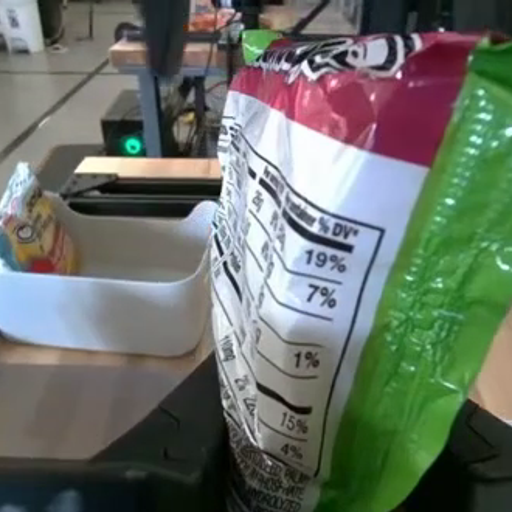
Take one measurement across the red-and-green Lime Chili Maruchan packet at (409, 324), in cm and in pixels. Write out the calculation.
True size ~ 5.6 cm
Endpoints: (404, 499), (418, 34)
Size in the image = sqrt((418 - 404)**2 + (499 - 34)**2) = 465 px
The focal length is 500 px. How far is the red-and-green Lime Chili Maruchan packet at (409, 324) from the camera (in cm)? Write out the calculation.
Depth = focal length * true size / size in the image = 500 * 5.6 / 465 = 6.0 cm
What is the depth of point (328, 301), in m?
0.062
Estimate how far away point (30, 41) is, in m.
4.834
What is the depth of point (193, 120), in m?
2.577
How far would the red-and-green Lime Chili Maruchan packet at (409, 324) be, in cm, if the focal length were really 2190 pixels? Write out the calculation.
Depth = focal length * true size / size in the image = 2190 * 5.6 / 465 = 26.4 cm
